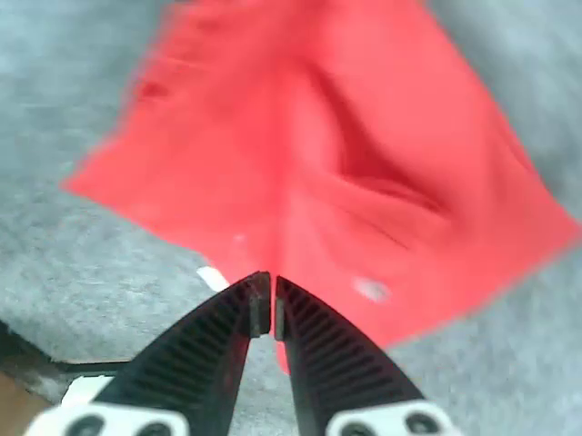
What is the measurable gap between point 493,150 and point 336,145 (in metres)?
0.065

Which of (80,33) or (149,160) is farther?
(149,160)

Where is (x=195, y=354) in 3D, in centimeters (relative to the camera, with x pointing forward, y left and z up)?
(9.3, 2.4, -3.1)

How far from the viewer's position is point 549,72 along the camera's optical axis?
0.156m

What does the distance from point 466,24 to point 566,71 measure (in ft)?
0.143

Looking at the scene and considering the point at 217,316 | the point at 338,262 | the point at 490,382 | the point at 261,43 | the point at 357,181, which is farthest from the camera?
the point at 490,382

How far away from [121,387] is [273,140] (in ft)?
0.389

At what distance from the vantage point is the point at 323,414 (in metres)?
0.078

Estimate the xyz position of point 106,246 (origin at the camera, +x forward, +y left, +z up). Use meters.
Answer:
(0.210, 0.099, -0.014)

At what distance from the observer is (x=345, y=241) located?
0.195 metres

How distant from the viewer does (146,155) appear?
18.2cm

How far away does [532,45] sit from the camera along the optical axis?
152mm

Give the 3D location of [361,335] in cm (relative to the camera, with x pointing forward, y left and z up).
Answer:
(10.2, -1.5, -2.9)

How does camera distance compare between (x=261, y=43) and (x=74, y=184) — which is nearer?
(x=261, y=43)

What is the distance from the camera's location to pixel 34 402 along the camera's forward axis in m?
0.277

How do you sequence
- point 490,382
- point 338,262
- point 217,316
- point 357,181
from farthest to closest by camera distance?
point 490,382, point 338,262, point 357,181, point 217,316

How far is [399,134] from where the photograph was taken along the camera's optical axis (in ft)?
0.553

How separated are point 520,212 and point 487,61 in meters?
0.071

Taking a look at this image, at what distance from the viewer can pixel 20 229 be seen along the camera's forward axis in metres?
0.207

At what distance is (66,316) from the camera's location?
9.39 inches

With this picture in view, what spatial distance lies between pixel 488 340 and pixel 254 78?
186 millimetres

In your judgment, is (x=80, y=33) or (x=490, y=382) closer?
(x=80, y=33)

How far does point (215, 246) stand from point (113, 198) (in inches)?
2.08
